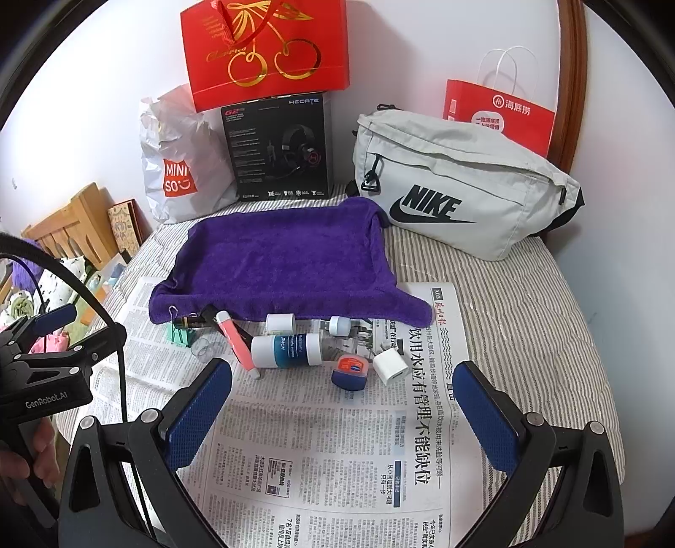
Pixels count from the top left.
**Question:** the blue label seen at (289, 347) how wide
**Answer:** 3.5 cm

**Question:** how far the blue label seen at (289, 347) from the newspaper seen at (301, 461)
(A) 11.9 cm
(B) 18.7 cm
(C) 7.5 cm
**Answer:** (A) 11.9 cm

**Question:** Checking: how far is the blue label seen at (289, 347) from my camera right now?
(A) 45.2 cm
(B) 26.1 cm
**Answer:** (B) 26.1 cm

